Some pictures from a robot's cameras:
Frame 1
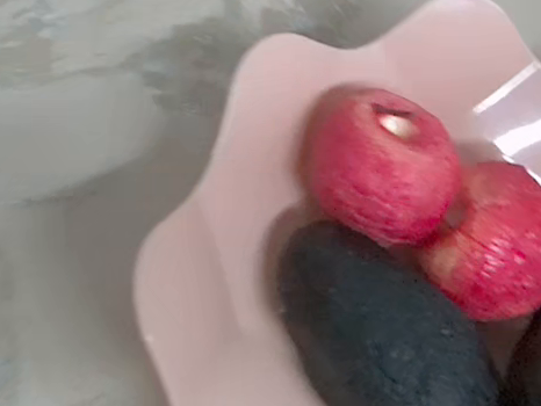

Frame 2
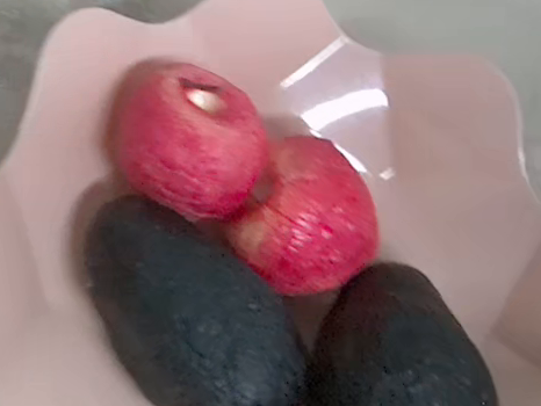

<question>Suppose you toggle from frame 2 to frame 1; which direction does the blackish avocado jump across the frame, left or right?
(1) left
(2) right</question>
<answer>2</answer>
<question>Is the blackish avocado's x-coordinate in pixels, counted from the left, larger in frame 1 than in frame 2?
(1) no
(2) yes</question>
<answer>2</answer>
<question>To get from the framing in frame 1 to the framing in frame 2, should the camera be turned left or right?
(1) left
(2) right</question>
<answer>2</answer>
